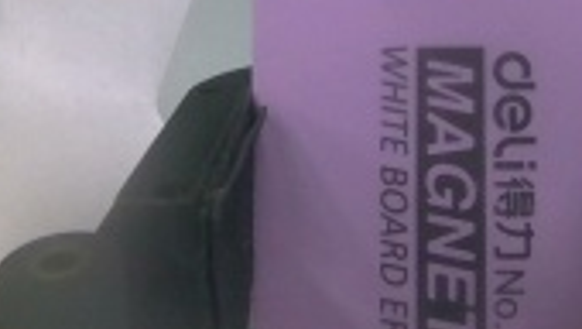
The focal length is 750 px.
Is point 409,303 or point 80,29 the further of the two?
point 80,29

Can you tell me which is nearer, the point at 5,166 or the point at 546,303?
the point at 546,303

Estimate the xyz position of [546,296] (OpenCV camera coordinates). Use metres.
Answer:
(0.027, 0.014, 0.078)

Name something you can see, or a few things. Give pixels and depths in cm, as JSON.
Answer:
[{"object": "purple eraser", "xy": [450, 94], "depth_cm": 8.0}]

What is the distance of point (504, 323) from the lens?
0.079 meters

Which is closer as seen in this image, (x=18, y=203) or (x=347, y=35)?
(x=347, y=35)

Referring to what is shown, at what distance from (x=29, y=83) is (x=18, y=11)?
0.041 metres

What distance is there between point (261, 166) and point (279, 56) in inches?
0.50

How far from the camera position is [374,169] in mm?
82

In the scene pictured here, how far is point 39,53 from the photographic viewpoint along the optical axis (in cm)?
29.5

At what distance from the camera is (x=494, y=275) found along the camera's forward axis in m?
0.079

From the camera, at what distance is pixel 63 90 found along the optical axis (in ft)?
0.934

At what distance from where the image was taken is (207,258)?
0.071m

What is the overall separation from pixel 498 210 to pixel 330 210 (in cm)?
1.8

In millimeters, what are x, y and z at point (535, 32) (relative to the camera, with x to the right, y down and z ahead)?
(27, -14, 79)

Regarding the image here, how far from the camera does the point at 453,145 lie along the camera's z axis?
0.080 meters

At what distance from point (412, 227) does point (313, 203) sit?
11mm

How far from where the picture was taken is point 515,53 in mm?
79
